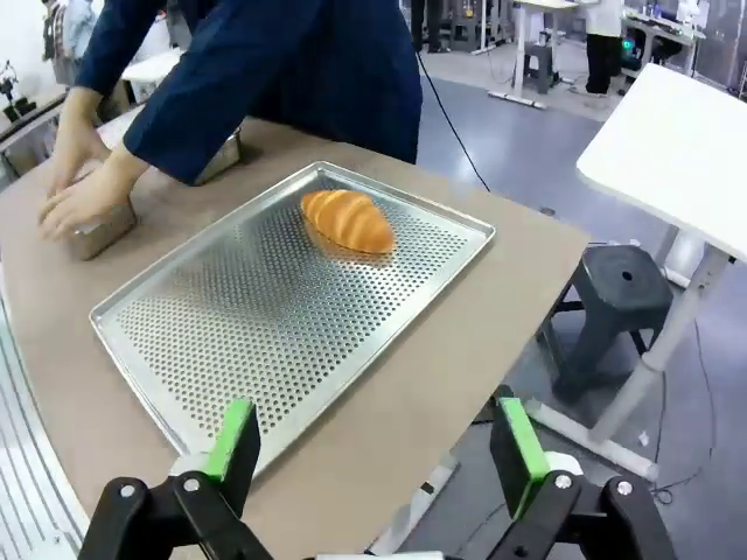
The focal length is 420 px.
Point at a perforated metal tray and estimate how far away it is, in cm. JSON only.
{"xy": [263, 312], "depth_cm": 43.1}
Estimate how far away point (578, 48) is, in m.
4.220
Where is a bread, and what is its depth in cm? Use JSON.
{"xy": [346, 216], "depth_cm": 47.1}
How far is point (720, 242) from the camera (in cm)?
46.9
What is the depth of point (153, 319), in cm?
43.2
